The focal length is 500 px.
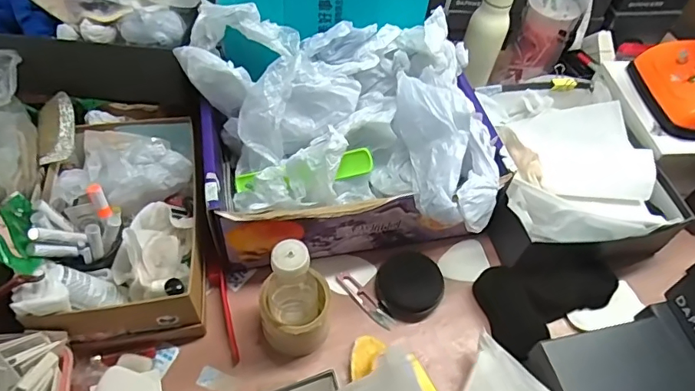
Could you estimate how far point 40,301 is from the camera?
52.8 cm

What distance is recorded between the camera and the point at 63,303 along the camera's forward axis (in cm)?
53.8

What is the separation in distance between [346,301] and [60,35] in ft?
1.748

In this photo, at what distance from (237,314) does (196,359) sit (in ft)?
0.241

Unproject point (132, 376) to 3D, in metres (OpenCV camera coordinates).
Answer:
(-0.262, 0.219, 0.603)

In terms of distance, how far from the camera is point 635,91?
81.7cm

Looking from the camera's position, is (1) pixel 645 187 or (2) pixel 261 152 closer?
(2) pixel 261 152

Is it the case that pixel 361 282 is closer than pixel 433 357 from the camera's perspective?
No

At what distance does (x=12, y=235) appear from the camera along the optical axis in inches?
21.81

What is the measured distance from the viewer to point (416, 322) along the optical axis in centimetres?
67.2

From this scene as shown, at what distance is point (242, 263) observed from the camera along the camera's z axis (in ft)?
2.250

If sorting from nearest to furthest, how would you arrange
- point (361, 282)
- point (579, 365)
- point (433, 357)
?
point (579, 365), point (433, 357), point (361, 282)

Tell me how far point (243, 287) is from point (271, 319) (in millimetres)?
115

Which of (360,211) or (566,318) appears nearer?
(360,211)

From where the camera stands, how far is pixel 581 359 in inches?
22.00

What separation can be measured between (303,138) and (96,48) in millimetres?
314

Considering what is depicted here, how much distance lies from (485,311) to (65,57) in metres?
0.683

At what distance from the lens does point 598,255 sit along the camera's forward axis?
69.3cm

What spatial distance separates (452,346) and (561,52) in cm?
56.3

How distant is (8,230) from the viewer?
21.58 inches

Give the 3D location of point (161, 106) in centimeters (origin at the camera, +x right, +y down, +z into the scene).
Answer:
(-27.2, -13.0, 72.4)

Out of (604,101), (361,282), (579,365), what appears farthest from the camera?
(604,101)

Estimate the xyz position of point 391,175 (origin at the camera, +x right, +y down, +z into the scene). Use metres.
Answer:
(0.059, -0.027, 0.664)
